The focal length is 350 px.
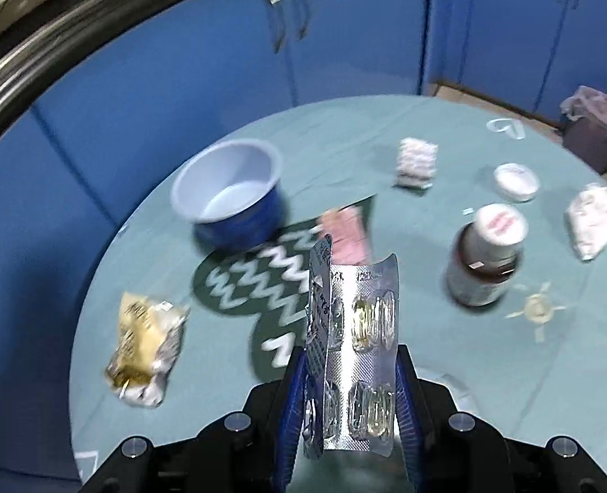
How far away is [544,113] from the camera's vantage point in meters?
1.199

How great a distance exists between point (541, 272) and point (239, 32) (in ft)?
1.504

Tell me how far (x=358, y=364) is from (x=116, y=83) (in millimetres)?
358

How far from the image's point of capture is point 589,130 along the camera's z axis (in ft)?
3.030

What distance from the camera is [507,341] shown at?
19.7cm

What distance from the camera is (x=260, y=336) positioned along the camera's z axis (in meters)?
0.231

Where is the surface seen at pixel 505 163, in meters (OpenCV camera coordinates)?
(0.196, -0.087, 0.293)

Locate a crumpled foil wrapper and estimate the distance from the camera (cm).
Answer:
(144,347), 21.8 cm

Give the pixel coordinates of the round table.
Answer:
[462,343]

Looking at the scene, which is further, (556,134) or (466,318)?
(556,134)

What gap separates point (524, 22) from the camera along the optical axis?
3.132 ft

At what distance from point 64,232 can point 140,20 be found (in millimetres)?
237

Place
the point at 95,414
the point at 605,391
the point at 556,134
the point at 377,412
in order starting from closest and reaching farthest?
the point at 377,412 → the point at 605,391 → the point at 95,414 → the point at 556,134

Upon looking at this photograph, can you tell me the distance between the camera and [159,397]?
0.211m

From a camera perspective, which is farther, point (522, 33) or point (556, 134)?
point (556, 134)

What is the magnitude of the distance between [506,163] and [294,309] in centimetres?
24.9

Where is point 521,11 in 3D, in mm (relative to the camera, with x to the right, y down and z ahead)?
(805, -973, 929)

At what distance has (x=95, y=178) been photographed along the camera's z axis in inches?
12.91

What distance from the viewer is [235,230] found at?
248 mm
